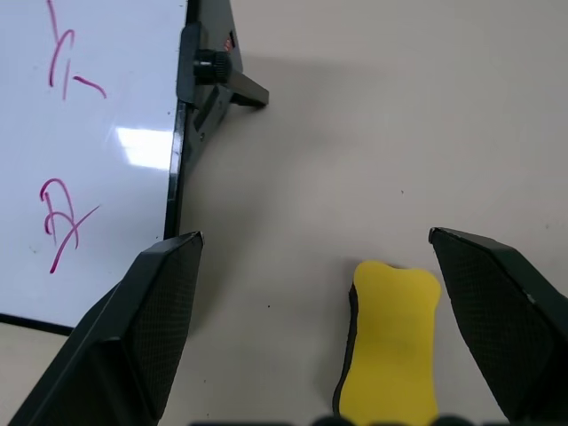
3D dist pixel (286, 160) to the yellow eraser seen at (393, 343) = 11.1 cm
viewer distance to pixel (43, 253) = 15.7 cm
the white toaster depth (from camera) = No white toaster in view
